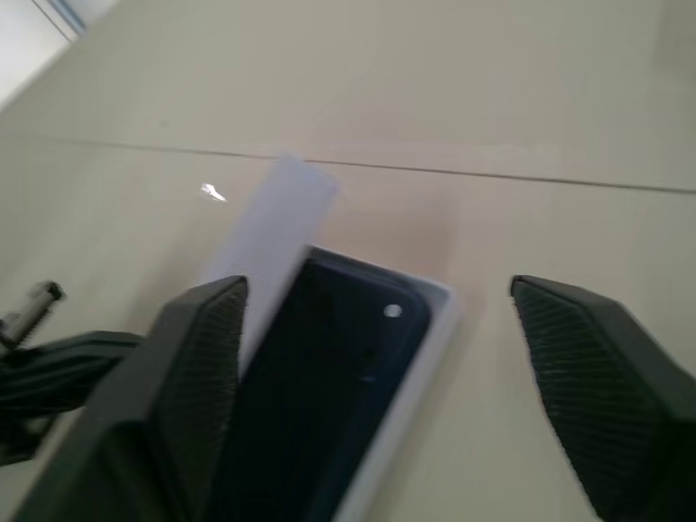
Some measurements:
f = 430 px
Tell me how far into the scene pixel <404, 375> sits, measured from the camera.
A. 13.9 inches
B. 6.8 inches
C. 1.6 inches
D. 3.3 inches
Answer:
B
If you measured straight from pixel <230, 280> to pixel <350, 477> with a ruler, what would you get?
A. 2.4 inches
B. 4.0 inches
Answer:
B
Compute the depth of pixel <387, 454> in camera coordinates.
A. 4.1 inches
B. 6.6 inches
Answer:
B
